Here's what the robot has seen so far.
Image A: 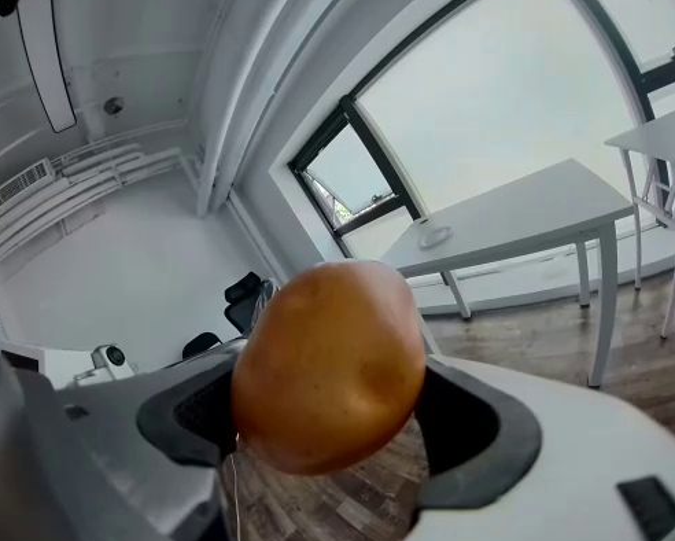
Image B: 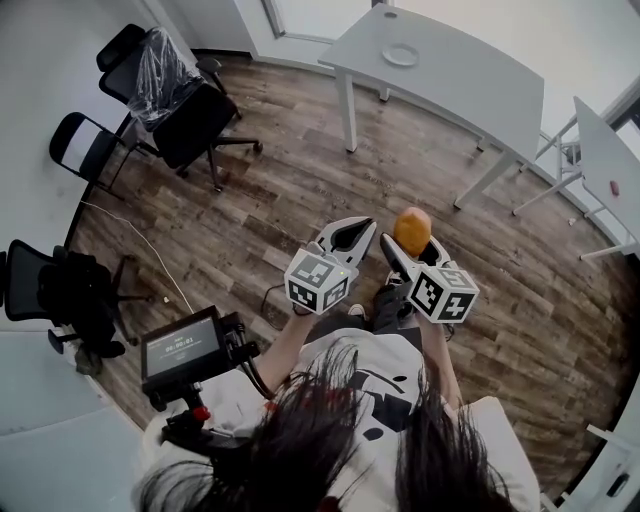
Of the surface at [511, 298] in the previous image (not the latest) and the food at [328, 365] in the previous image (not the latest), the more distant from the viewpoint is the surface at [511, 298] in the previous image (not the latest).
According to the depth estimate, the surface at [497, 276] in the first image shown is 132.9 cm from the camera.
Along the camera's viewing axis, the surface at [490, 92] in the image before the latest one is 79.0 cm out.
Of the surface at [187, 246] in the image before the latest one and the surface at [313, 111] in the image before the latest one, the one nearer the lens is the surface at [313, 111] in the image before the latest one.
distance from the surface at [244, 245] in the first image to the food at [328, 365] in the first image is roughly 272.4 cm
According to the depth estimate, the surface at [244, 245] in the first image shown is 249.8 cm from the camera.
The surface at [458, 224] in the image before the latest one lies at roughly 76.1 cm from the camera.
